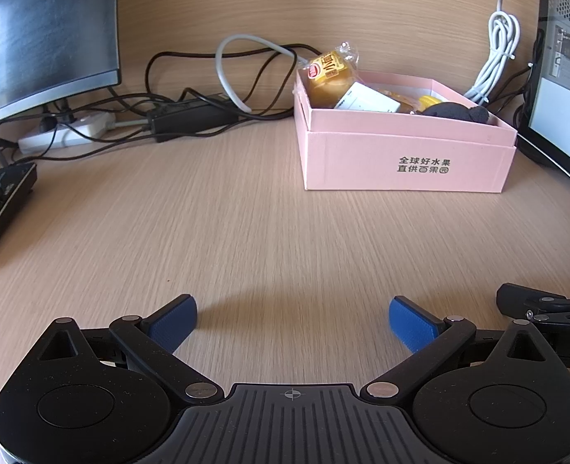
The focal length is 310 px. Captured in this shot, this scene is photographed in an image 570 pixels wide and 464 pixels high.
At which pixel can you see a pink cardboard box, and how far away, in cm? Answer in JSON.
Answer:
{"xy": [406, 160], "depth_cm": 23.5}

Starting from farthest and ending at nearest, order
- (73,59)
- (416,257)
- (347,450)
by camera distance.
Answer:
(73,59) > (416,257) > (347,450)

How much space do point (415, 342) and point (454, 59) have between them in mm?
444

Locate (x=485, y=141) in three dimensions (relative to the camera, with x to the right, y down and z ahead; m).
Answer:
(0.176, -0.079, 0.220)

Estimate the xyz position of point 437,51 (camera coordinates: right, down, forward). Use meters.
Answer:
(0.224, -0.266, 0.357)

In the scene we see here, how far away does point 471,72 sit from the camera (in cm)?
36.9

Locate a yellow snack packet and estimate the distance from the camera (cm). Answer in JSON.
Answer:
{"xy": [329, 71], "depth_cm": 29.4}

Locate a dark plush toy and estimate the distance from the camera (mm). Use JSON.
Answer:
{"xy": [459, 112], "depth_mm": 240}

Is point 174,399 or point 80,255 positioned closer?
point 174,399

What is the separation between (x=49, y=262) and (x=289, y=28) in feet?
1.273

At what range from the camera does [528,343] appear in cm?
7.1

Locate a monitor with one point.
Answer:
(35, 32)

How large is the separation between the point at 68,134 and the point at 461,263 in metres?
0.505

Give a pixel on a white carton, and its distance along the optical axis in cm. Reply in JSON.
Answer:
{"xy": [367, 98], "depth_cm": 25.6}

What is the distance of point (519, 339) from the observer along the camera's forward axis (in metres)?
0.074

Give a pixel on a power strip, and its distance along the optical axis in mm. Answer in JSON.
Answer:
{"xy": [64, 131], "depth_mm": 358}

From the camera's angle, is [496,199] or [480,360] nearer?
[480,360]

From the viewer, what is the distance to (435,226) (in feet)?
0.713

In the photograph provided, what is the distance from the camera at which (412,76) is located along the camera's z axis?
35.4cm

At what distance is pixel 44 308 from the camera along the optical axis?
0.155 meters

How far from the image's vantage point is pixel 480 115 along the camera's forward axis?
0.750 ft

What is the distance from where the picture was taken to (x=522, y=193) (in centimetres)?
25.8

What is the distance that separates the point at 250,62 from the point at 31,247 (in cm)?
35.0
